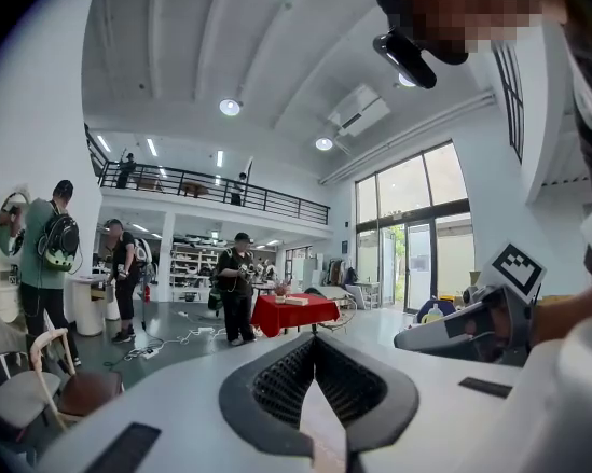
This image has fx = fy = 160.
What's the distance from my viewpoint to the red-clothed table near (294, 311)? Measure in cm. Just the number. 145.4
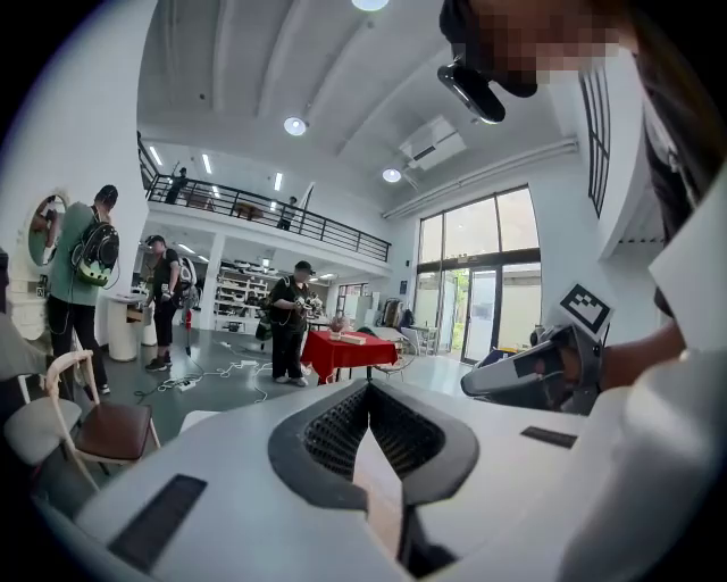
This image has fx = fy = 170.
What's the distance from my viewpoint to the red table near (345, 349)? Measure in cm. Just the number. 142.0
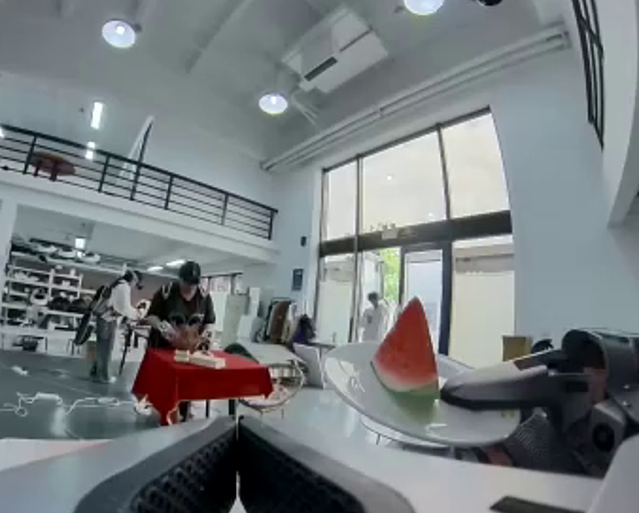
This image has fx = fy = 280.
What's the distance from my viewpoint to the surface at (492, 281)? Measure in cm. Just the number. 389.0
